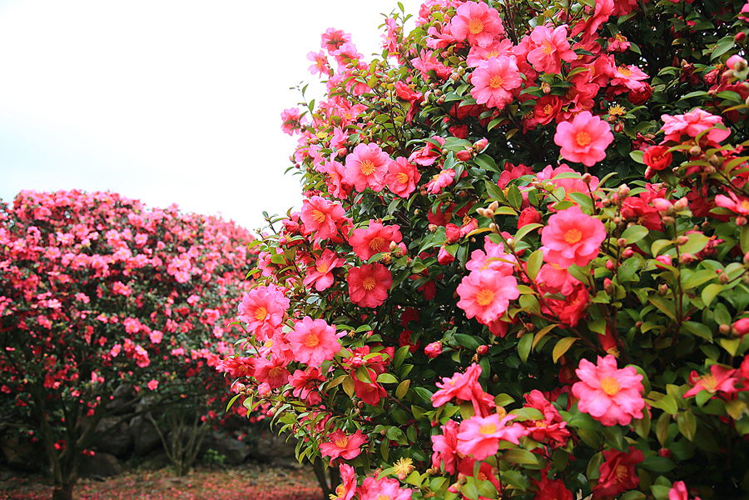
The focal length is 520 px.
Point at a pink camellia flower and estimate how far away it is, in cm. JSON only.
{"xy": [609, 392], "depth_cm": 52.1}
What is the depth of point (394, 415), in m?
0.663
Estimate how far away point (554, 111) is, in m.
0.666
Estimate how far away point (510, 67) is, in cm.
65.7
